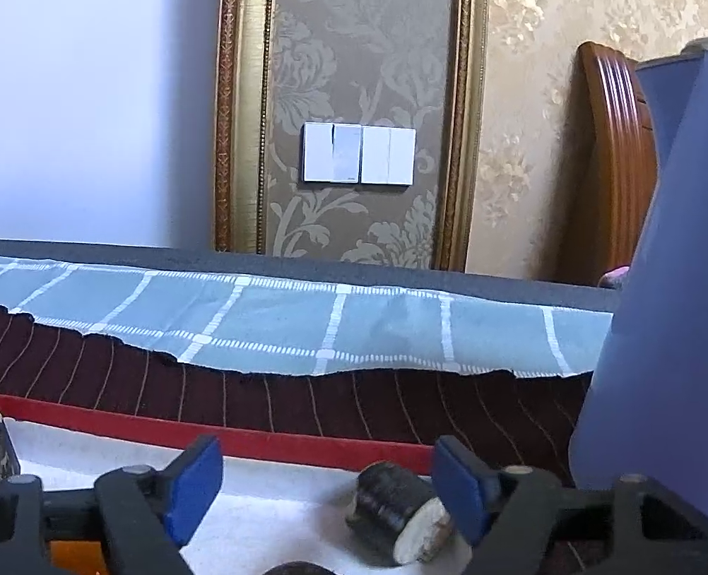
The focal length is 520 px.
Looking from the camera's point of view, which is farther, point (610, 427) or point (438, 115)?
point (438, 115)

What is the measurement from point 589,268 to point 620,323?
2.402ft

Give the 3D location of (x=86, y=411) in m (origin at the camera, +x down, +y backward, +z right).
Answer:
(0.056, -0.214, -0.122)

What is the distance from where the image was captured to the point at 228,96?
0.700 m

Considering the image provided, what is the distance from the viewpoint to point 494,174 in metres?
0.908

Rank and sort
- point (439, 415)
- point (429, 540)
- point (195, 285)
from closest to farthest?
point (429, 540) → point (439, 415) → point (195, 285)

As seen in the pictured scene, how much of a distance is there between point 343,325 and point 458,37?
577 mm

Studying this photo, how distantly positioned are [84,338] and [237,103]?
47.3cm

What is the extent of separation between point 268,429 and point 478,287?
0.951ft

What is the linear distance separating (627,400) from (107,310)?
38.2cm

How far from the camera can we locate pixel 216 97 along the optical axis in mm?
696

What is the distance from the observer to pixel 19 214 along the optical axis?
77.5 centimetres

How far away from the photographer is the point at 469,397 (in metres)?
0.315

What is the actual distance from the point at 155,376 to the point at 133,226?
23.85 inches

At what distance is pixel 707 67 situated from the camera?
0.555ft

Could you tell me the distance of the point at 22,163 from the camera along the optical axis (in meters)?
0.751

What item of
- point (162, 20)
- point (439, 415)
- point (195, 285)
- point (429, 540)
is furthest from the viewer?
point (162, 20)

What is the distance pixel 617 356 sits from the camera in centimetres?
23.3

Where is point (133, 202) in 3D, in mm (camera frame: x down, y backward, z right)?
(-146, -822, -366)

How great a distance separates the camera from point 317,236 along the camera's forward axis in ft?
2.681

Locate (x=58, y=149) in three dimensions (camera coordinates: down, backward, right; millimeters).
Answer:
(-238, -761, -489)

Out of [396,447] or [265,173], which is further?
[265,173]

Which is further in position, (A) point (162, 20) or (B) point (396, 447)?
(A) point (162, 20)
